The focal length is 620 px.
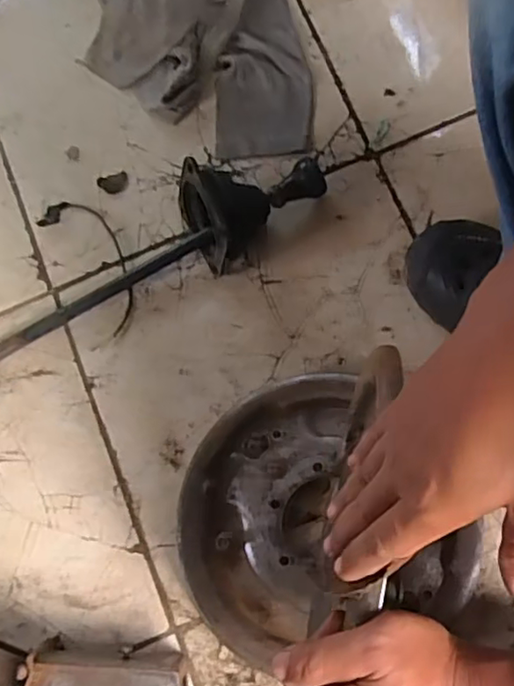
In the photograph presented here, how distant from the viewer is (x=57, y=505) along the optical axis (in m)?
0.685

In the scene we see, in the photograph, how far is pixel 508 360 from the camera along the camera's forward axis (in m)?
0.232

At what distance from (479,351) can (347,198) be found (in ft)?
1.611

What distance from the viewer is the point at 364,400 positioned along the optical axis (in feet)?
1.747

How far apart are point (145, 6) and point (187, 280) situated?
12.55 inches

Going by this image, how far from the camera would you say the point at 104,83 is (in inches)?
31.15

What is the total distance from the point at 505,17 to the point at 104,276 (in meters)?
0.519

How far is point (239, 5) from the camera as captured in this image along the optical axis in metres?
0.764

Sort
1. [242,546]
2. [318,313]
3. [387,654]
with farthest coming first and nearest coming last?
[318,313] > [242,546] > [387,654]

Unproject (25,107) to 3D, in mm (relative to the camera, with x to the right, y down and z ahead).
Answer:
(-264, -273, 795)

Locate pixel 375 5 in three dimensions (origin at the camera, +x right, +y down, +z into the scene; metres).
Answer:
(0.148, -0.396, 0.753)

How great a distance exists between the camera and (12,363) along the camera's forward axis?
2.377 ft

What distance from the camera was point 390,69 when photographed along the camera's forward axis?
730 mm

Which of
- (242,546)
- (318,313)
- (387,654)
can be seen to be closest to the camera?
(387,654)

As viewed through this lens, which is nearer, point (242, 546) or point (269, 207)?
point (242, 546)

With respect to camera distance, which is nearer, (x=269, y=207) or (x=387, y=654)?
(x=387, y=654)

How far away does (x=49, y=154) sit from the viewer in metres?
0.780

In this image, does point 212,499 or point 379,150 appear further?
point 379,150

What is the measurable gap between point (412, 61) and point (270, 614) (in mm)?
629

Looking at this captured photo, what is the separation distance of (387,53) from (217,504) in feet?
1.798

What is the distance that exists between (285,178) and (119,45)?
10.56 inches

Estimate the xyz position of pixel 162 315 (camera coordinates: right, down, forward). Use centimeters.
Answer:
(-10.0, -2.7, 71.9)

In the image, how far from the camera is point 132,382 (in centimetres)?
70.7
